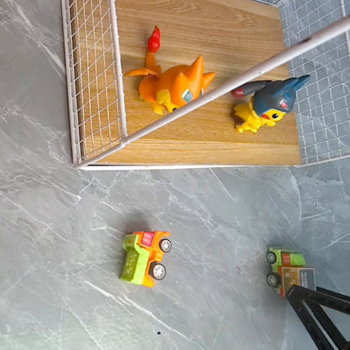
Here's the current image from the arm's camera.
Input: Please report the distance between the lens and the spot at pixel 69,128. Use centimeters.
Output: 29.6 cm
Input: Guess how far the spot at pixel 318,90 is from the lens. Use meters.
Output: 0.547 m
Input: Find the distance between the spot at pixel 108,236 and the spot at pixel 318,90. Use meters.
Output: 0.383 m
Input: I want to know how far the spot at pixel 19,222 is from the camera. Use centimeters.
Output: 25.6 cm
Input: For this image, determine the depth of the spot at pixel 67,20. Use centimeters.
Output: 30.7 cm
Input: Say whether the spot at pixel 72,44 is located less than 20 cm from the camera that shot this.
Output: nope
